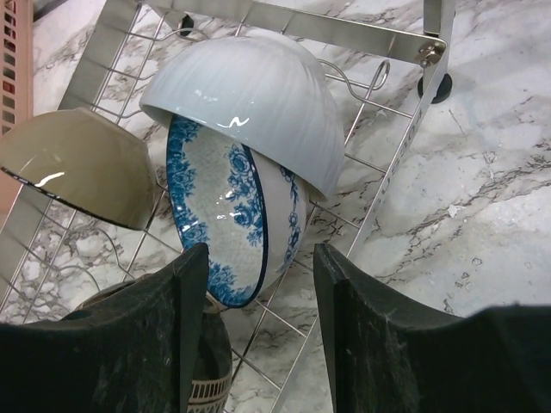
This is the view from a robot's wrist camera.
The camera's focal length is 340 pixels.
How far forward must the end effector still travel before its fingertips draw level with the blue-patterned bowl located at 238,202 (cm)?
About 6.8 centimeters.

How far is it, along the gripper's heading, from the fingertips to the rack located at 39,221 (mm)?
Around 115 millimeters forward.

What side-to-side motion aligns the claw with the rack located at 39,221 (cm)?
Around 21.7 centimeters to the left.

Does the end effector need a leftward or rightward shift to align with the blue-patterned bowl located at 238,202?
I'm going with left.

